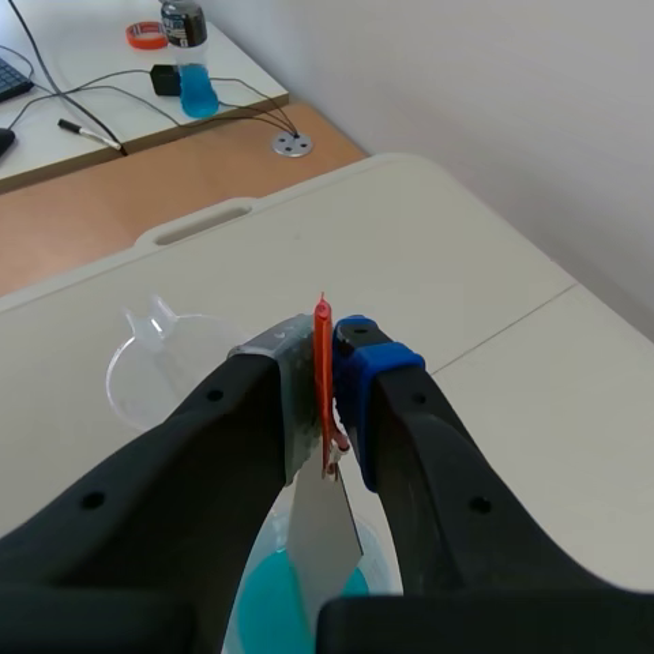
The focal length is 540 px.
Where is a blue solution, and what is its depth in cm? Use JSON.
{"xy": [199, 96], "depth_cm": 97.8}
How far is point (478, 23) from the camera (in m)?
0.653
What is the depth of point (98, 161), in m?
0.918
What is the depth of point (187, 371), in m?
0.396
